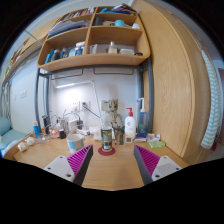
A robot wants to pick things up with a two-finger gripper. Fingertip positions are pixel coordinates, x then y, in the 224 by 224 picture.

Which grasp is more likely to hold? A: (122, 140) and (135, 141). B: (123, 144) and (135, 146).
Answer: A

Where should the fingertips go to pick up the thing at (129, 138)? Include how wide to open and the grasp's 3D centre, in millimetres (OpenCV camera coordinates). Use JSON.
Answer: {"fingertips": [[123, 140], [134, 142]], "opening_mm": 65, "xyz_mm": [97, 175, 491]}

